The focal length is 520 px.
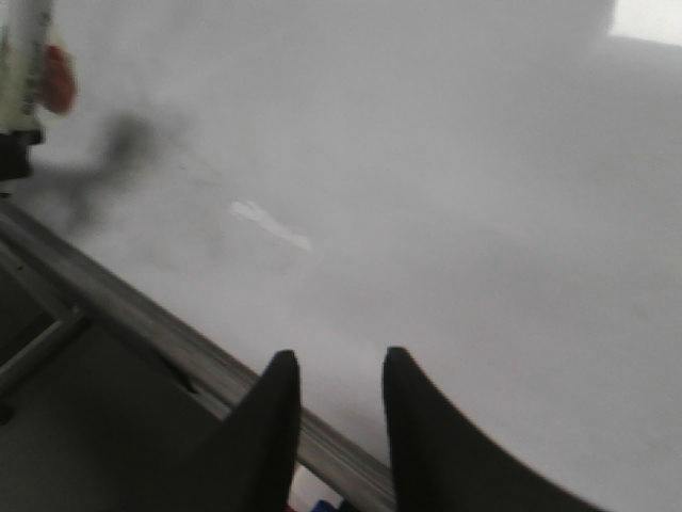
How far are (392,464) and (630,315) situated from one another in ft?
0.397

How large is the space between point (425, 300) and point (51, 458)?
1.224 m

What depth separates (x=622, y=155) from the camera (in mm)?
180

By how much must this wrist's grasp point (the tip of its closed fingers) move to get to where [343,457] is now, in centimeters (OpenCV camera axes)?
(-0.1, 5.4, 9.5)

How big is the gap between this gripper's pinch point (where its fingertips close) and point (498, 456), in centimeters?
4.9

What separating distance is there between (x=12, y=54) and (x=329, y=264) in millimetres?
154

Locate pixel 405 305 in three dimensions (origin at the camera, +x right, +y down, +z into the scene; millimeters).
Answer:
(25, 25, 215)

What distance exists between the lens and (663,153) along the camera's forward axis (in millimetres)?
175

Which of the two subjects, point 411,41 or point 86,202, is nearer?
point 411,41

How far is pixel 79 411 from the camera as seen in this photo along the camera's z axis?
1167mm

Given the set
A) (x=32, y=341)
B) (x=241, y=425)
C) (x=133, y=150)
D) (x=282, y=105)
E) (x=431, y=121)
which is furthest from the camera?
(x=32, y=341)

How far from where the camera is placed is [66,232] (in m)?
0.307

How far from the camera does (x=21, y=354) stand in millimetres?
1192

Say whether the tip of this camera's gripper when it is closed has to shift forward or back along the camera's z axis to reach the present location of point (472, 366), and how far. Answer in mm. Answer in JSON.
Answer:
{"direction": "forward", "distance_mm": 84}

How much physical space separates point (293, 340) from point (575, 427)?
0.119 meters

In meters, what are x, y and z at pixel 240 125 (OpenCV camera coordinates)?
(-0.051, -0.058, 0.254)

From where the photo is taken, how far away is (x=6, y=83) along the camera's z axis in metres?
0.215

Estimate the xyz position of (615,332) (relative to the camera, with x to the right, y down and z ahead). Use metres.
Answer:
(0.092, 0.030, 0.179)

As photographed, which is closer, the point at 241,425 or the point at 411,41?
the point at 241,425

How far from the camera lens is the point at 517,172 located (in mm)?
195

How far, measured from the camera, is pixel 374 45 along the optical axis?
22.3cm

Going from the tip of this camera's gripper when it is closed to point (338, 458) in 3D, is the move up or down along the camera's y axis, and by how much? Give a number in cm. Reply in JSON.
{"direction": "down", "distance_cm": 5.4}

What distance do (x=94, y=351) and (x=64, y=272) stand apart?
1.043 metres

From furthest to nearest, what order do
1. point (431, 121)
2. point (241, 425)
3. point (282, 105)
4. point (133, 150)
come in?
point (133, 150) → point (282, 105) → point (431, 121) → point (241, 425)

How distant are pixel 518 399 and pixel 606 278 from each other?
0.054 metres

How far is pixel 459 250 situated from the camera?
0.672 feet
